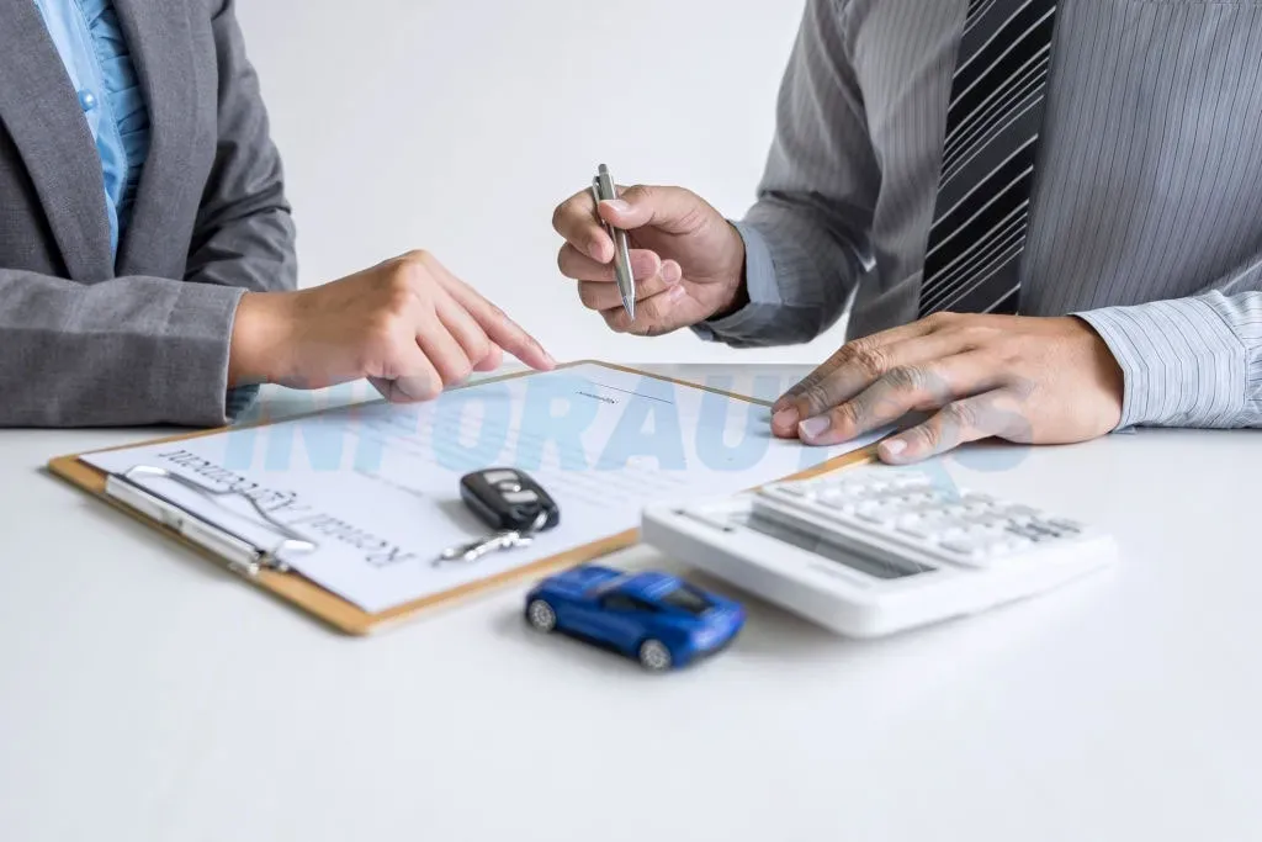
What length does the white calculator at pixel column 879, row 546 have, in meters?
~0.188 meters
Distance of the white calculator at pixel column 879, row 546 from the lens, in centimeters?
~65.7 centimeters
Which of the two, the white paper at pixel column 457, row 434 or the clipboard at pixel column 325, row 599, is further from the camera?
the white paper
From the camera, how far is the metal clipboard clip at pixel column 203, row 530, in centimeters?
~68.9 centimeters
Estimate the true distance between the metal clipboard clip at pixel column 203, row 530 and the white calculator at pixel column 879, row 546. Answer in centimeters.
~27.6 centimeters
